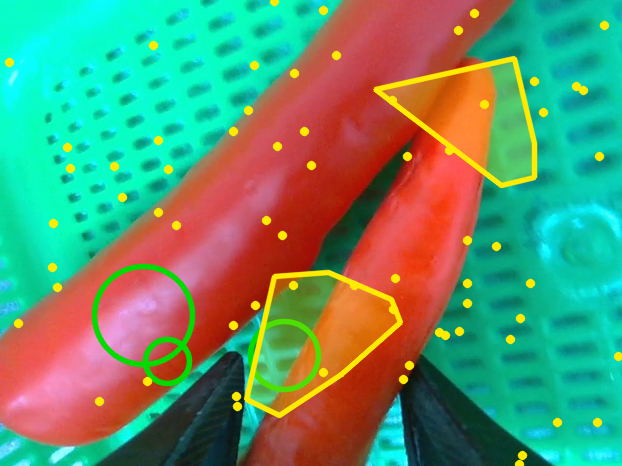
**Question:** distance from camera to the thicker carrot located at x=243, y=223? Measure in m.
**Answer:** 0.075 metres

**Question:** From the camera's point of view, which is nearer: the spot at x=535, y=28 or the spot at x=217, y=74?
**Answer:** the spot at x=535, y=28

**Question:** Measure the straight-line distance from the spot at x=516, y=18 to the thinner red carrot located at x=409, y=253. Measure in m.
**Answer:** 0.054 metres

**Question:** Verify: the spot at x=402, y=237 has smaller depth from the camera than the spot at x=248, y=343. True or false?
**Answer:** true

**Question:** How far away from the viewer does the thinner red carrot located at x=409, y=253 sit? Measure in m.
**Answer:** 0.073 metres

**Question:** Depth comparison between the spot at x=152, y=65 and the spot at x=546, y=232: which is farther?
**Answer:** the spot at x=152, y=65

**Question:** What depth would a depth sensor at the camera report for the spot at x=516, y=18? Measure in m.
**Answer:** 0.078 metres

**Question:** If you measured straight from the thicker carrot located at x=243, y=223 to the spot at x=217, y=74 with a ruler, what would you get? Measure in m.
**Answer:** 0.049 metres

